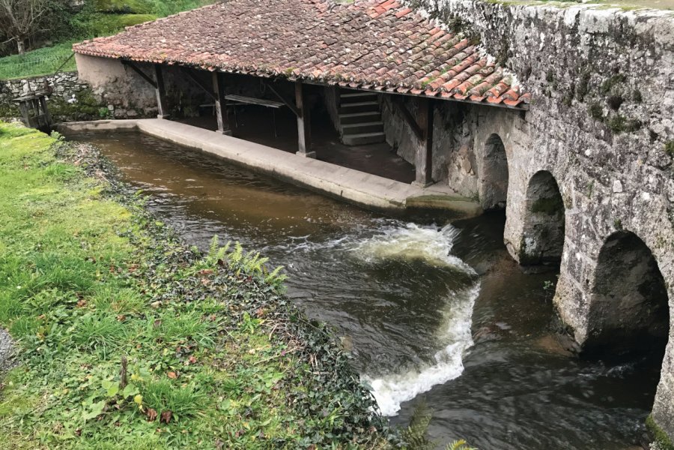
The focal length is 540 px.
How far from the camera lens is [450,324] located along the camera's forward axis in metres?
7.64

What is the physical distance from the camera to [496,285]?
820cm

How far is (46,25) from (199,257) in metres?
21.6

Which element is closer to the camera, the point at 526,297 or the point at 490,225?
the point at 526,297

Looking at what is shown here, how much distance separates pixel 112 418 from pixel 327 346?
215 centimetres

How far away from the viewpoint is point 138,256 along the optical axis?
7234mm

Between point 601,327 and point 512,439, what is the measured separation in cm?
197

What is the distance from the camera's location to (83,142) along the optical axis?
56.4 feet

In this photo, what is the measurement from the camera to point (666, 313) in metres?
6.70

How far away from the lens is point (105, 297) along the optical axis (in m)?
6.03

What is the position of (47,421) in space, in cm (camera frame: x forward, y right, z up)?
(437, -235, -159)

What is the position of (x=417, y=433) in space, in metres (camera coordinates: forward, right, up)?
(4.77, 0.71, -1.85)

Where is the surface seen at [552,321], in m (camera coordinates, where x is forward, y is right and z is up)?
(7.21, 2.89, -1.29)

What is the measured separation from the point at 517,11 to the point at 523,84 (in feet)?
3.51

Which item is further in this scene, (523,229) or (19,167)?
(19,167)

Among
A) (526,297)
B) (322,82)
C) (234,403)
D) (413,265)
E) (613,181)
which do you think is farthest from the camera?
(322,82)

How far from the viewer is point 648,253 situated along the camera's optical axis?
20.6 ft

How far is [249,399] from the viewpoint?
4.75 m

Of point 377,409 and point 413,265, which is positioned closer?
point 377,409

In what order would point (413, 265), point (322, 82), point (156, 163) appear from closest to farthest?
point (413, 265) → point (322, 82) → point (156, 163)

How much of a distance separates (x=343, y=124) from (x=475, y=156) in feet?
20.9

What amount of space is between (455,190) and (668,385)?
626 centimetres

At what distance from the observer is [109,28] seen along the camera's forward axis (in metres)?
23.9
